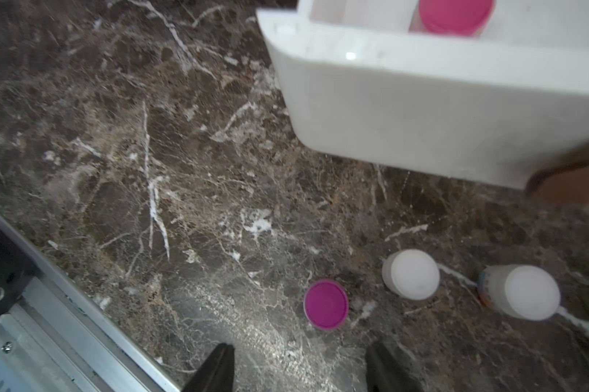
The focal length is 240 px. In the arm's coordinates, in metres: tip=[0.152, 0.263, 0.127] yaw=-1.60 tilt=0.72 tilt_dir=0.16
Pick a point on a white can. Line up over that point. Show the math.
White can: pixel (517, 289)
Where the gripper would land: (315, 323)
Offset right in the picture ≈ 0.135 m
Offset up in the picture ≈ 0.024 m
Picture right, in the arm's axes = (cos(yaw), sin(yaw)) = (cos(-1.60), sin(-1.60)) = (-0.029, -1.000)
Picture up, in the arm's axes = (-sin(yaw), cos(yaw)) = (1.000, -0.029)
Move = offset right × picture right + offset up × picture up = 0.135 × (-0.029, -1.000) + 0.024 × (1.000, -0.029) = (0.020, -0.136) m
Goal = tip + move = (0.152, 0.263) + (0.020, -0.136) = (0.172, 0.127) m
Distance to move = √(0.020² + (-0.136)²) = 0.137 m
Lined up to begin with (within 0.02 m)? 0.137 ≥ 0.02, so no
